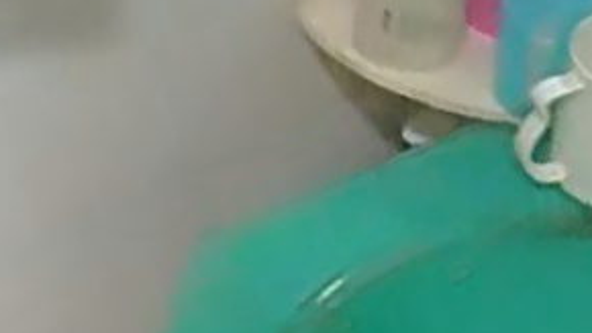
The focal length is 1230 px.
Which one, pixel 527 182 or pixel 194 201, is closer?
pixel 527 182

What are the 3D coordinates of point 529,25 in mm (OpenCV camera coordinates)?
(153, -92, 808)

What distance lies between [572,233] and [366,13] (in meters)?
0.21

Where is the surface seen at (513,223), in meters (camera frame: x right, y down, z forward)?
(0.140, 0.037, 0.787)

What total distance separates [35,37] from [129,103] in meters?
0.10

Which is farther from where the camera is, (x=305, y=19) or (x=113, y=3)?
(x=305, y=19)

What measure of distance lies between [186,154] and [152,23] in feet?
0.39

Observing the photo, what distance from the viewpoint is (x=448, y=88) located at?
3.023ft

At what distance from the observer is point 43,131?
0.84 meters

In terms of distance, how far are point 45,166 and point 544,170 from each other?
0.34 m

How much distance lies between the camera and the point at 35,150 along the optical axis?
0.85 metres

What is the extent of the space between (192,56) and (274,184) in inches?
5.95

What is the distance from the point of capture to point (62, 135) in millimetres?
853

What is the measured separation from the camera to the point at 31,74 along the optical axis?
798 millimetres

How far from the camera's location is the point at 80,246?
36.63 inches

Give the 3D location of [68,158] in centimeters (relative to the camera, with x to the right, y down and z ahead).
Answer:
(-16.0, -0.6, 87.2)

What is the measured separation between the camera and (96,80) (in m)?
0.83

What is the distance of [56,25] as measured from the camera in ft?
2.59

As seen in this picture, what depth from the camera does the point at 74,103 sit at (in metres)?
0.83

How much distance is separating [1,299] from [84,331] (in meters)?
0.09
